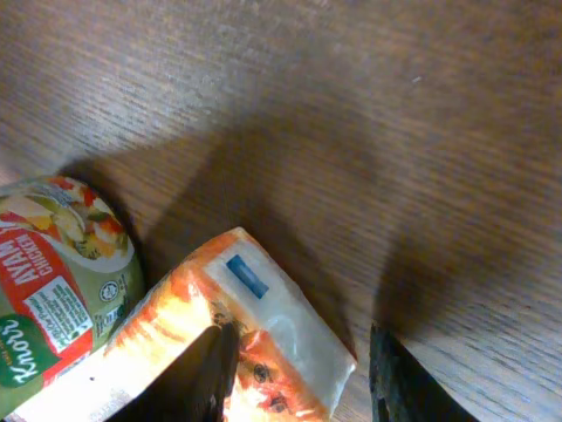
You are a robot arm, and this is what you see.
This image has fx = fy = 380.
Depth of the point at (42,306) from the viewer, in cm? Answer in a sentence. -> The z-distance from the camera to the point at (42,306) is 10.9cm.
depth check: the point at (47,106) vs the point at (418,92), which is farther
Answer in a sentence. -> Looking at the point at (47,106) and the point at (418,92), the one further back is the point at (47,106).
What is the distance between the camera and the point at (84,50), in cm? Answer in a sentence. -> As far as I can tell, the point at (84,50) is 11.8cm from the camera.
